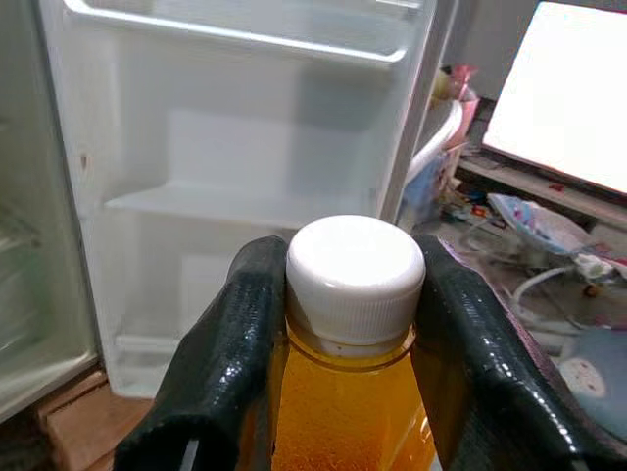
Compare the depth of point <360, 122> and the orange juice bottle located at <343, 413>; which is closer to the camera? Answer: the orange juice bottle located at <343, 413>
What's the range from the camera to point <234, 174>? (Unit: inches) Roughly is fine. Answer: 21 in
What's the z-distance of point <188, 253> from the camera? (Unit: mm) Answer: 603 mm
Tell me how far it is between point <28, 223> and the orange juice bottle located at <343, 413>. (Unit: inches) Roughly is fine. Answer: 29 in
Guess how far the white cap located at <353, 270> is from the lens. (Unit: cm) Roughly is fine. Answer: 7 cm
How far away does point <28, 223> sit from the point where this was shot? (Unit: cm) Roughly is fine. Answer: 64 cm
